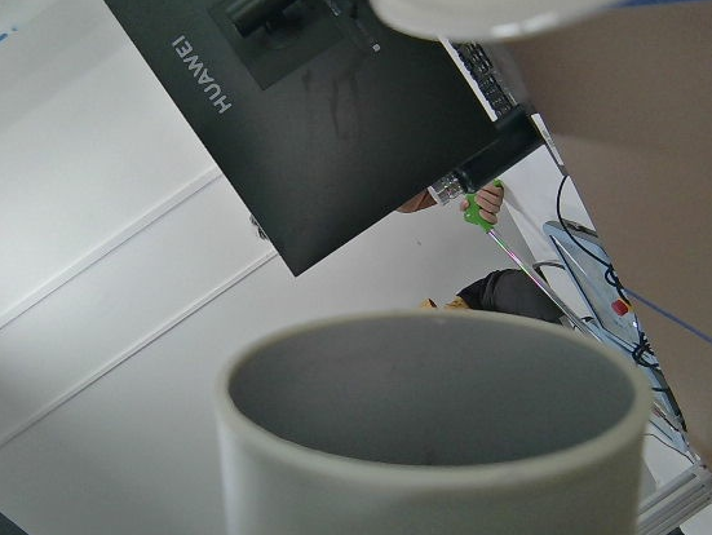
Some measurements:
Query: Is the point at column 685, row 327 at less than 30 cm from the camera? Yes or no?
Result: no
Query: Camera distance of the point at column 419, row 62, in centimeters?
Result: 74.1 cm
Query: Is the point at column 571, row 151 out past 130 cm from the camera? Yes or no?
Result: no
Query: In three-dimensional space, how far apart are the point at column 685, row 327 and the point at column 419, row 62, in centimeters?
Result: 45.0 cm
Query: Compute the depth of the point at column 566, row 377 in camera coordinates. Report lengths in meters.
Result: 0.138 m
